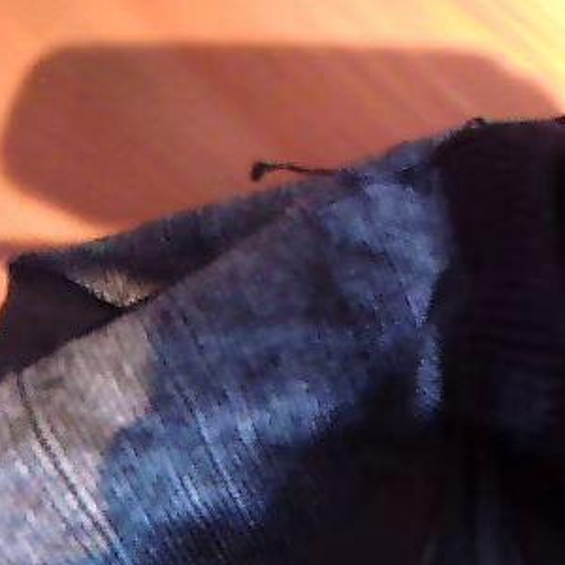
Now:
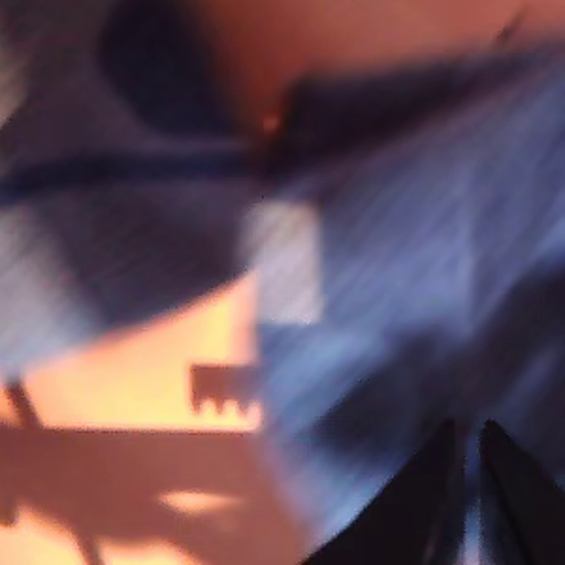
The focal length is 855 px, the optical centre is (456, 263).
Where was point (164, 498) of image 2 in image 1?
out of view
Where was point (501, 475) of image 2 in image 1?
on the gripper
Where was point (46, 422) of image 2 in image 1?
out of view
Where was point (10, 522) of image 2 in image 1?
out of view
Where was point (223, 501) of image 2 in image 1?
out of view
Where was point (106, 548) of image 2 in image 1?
out of view
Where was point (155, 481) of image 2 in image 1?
out of view
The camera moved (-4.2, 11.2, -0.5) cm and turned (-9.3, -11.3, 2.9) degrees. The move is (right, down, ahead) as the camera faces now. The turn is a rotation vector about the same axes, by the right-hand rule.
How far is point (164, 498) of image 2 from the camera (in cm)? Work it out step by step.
Match in image 1: out of view, so can't triangulate
Depth ≈ 16.1 cm
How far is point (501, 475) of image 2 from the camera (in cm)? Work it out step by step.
Match in image 1: it moves with the camera, so can't triangulate
Depth ≈ 10.8 cm
